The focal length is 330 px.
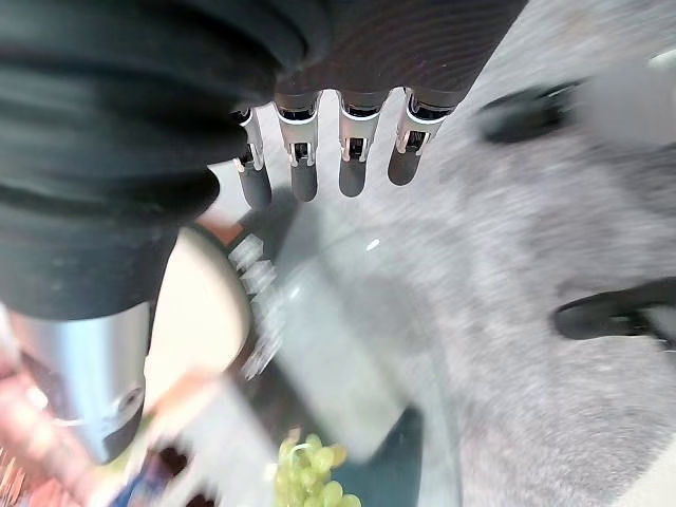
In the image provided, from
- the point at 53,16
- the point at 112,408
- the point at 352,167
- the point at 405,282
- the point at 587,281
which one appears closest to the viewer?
the point at 53,16

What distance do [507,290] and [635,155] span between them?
0.906 feet

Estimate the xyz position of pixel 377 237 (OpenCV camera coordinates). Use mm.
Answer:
(119, -71, 712)

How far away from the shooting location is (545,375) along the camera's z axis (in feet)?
2.18

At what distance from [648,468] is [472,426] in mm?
318

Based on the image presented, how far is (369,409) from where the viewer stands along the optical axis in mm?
739

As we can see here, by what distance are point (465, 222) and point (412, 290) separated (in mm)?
181

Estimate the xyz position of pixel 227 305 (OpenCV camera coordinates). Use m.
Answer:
(-0.098, 0.037, 0.353)

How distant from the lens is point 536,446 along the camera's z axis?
0.73 m

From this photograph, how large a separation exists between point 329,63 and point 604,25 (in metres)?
0.61

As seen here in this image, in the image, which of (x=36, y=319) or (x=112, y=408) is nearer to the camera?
(x=36, y=319)

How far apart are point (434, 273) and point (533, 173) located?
0.792ft

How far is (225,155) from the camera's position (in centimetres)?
6.2

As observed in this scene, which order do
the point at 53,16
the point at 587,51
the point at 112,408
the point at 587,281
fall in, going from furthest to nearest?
1. the point at 587,281
2. the point at 587,51
3. the point at 112,408
4. the point at 53,16

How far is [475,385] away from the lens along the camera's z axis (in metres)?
0.74

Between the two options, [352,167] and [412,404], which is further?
[412,404]

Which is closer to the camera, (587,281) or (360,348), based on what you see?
(587,281)

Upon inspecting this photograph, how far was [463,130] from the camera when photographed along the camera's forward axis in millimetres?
568

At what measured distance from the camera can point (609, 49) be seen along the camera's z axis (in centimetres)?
45.7

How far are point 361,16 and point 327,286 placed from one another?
2.510 ft

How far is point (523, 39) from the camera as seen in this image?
0.50 meters

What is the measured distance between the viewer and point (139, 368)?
0.07m

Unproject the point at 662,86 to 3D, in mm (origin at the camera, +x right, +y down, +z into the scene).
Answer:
(281, -152, 271)
